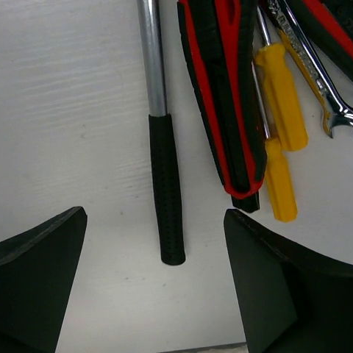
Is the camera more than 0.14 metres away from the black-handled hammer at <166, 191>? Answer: yes
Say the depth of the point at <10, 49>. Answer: 0.162 metres
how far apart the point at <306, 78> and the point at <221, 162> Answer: 0.070 metres
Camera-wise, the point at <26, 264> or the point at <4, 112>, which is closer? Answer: the point at <26, 264>
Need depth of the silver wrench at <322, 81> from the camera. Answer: 0.173 metres
